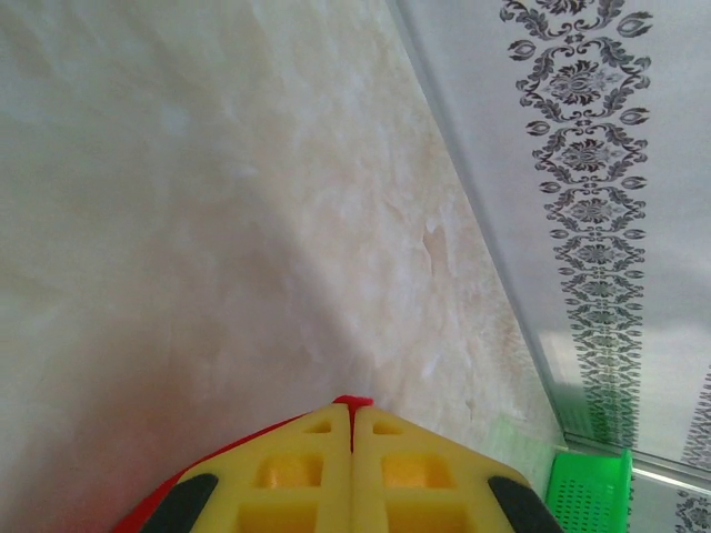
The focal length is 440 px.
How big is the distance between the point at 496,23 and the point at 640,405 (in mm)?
614

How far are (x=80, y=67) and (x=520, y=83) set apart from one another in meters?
0.247

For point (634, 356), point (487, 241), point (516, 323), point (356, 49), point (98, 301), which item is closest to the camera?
point (98, 301)

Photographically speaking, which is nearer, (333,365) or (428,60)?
(333,365)

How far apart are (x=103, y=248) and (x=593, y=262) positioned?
1.312 ft

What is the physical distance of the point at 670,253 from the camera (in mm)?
349

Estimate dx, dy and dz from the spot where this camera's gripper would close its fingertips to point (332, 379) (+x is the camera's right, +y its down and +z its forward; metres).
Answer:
(-0.008, 0.017, 0.111)

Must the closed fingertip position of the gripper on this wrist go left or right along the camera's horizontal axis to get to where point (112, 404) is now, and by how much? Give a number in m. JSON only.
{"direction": "left", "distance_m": 0.067}

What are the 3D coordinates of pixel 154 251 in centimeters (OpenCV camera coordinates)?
(-5.7, -0.6, 12.9)

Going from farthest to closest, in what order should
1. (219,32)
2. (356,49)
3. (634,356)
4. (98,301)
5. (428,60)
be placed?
(634,356)
(428,60)
(356,49)
(219,32)
(98,301)

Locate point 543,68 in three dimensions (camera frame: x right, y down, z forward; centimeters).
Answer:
(11.6, -12.0, 25.7)

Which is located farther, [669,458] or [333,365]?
[669,458]

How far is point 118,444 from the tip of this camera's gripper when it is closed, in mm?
75

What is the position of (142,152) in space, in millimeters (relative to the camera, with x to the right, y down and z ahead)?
(-58, -33, 123)

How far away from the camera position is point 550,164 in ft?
1.040

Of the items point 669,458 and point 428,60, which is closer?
point 428,60

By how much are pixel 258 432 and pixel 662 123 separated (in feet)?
0.932

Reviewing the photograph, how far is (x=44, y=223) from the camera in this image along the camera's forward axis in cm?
10.5

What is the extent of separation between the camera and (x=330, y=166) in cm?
19.0

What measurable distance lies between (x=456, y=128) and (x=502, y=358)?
23.0cm

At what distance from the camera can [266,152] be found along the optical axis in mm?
160

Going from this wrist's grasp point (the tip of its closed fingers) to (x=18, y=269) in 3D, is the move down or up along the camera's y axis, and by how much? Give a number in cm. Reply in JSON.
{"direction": "up", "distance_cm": 3.4}

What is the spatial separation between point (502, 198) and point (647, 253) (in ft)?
0.425

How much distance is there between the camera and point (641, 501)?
2.572 feet

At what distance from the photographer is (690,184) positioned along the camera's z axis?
288 mm

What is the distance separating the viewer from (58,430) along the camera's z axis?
4.40 inches

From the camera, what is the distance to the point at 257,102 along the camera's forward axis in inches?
6.09
